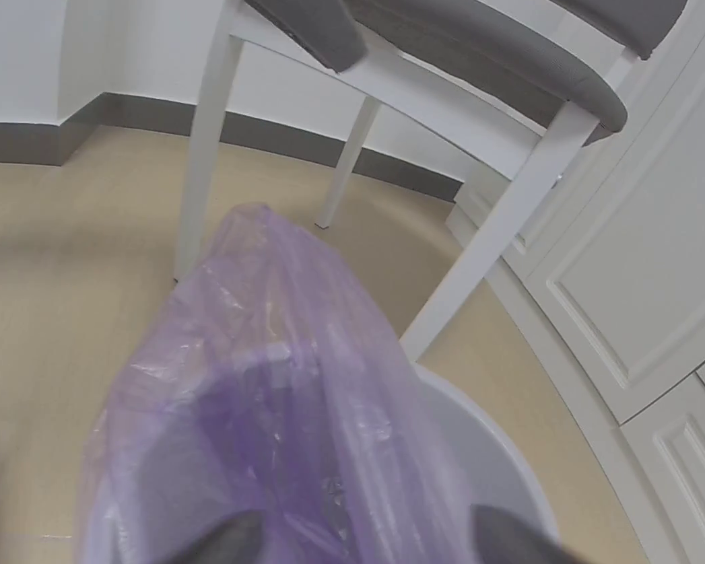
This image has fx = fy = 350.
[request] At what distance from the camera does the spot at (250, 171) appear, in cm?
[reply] Estimated at 90 cm.
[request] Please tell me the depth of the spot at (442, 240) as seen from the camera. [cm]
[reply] The spot at (442, 240) sits about 102 cm away.
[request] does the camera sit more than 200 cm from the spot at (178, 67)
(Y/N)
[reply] N
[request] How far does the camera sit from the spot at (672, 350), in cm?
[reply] Around 47 cm.
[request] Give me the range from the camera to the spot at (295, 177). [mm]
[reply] 971 mm or so.
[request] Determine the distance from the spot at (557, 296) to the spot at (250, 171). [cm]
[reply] I'd say 82 cm.
